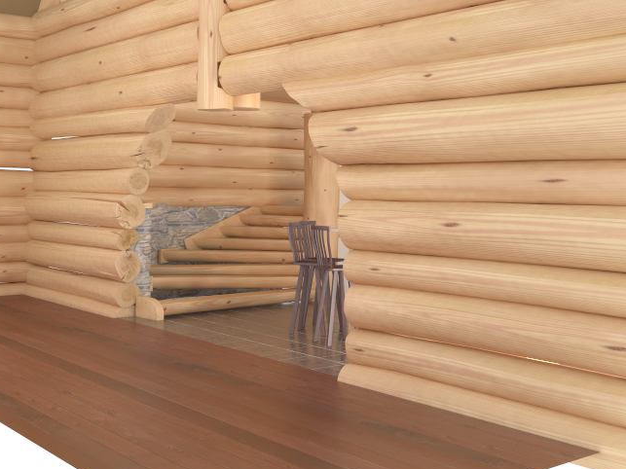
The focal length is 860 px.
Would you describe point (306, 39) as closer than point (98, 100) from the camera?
Yes

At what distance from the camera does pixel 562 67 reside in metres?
6.10

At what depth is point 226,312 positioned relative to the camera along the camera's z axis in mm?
11953

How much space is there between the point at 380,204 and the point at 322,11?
6.42 ft

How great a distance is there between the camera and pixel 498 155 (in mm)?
6570

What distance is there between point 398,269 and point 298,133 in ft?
25.1

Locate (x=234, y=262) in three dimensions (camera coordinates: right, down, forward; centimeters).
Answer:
(-122, 43, 1329)

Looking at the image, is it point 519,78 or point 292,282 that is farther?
point 292,282

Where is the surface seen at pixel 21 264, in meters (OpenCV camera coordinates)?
(-4.63, 0.47, 13.62)

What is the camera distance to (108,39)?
1160cm

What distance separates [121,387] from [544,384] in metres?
3.48

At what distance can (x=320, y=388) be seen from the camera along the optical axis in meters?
7.50

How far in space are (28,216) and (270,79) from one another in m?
6.42

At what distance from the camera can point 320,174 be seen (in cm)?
1326

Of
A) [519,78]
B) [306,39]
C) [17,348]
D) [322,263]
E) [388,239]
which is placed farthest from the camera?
[322,263]

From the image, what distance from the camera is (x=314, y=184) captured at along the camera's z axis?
13.3m

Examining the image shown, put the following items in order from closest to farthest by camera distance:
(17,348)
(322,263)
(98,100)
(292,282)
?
1. (17,348)
2. (322,263)
3. (98,100)
4. (292,282)

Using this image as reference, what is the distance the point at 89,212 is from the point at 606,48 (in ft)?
25.6

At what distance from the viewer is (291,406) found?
6.87 m

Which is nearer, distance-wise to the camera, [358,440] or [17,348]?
[358,440]

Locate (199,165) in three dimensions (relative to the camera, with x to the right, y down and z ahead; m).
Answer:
(-1.79, -1.08, 13.51)

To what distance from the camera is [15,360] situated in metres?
8.43

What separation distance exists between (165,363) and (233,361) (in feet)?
2.20
